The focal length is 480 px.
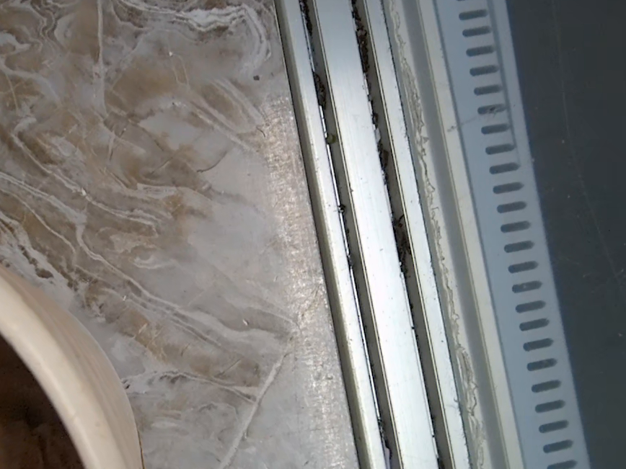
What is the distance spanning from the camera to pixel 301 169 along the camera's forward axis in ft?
0.99

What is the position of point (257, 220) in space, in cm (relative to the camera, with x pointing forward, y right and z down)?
(28.8, -3.3, -0.7)

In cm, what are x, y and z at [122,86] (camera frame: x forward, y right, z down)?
(27.5, -10.9, -8.1)

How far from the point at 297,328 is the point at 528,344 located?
0.14m

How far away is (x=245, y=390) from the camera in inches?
10.53

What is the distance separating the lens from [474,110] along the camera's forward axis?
343mm

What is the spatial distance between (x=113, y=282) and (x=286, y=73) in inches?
6.09

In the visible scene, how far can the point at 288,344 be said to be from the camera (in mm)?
281

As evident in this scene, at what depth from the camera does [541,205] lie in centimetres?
34.6

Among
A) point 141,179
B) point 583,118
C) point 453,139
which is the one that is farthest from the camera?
point 583,118

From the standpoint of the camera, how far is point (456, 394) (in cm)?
30.9

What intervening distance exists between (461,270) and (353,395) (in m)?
0.09

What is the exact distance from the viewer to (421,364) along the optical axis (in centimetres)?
31.0

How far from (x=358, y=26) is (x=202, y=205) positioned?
14.3cm

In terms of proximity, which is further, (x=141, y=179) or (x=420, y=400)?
(x=420, y=400)

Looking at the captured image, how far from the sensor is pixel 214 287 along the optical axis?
10.72 inches

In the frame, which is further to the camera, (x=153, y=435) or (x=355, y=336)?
(x=355, y=336)

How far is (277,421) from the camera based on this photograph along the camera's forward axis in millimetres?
270

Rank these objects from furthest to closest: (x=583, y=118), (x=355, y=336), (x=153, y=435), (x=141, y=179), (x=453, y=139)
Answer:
1. (x=583, y=118)
2. (x=453, y=139)
3. (x=355, y=336)
4. (x=141, y=179)
5. (x=153, y=435)

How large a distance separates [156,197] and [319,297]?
108 millimetres

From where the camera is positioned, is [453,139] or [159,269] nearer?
[159,269]

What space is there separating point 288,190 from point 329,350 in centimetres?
9.0

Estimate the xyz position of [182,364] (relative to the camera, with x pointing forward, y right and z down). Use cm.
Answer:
(25.8, -7.1, 6.8)
